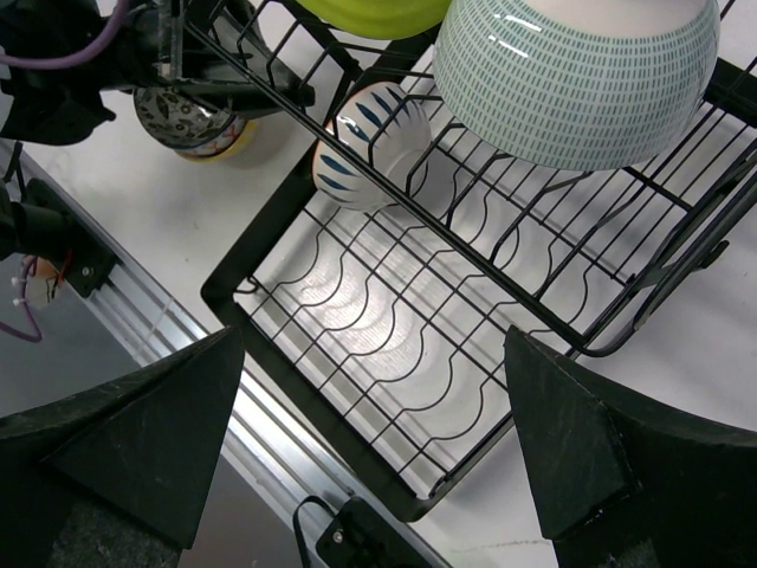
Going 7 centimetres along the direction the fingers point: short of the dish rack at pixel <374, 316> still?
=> yep
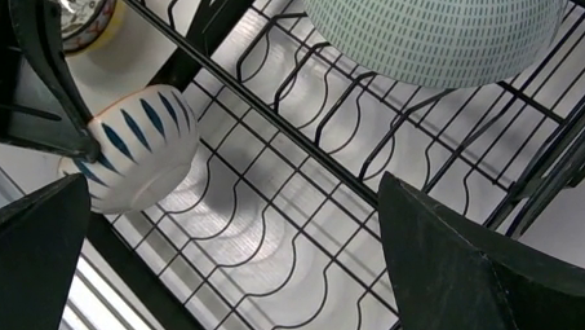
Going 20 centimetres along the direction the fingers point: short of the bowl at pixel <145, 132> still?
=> nope
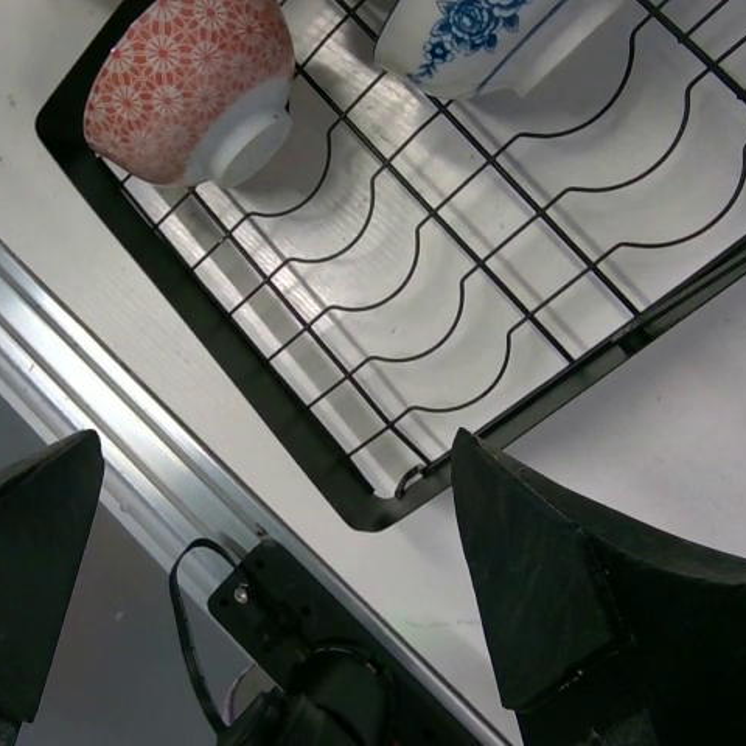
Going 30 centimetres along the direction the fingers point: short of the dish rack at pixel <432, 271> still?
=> nope
